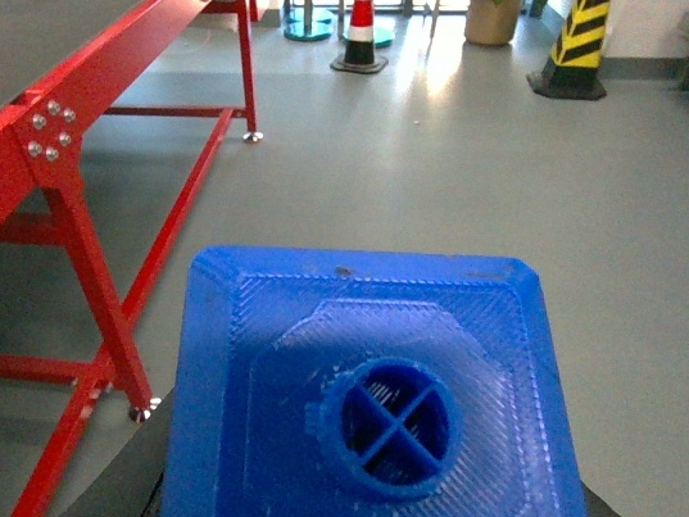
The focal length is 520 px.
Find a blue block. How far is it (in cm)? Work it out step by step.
Pixel: (371, 398)
Endpoints: (175, 399), (562, 399)
Apparent size = 562 − 175 = 387 px
Real size ≈ 4.8 cm
Distance = focal length × real size / apparent size = 520 × 4.8 / 387 = 6.4 cm
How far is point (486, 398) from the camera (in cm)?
6.5
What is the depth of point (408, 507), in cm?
6.2
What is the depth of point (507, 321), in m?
0.067
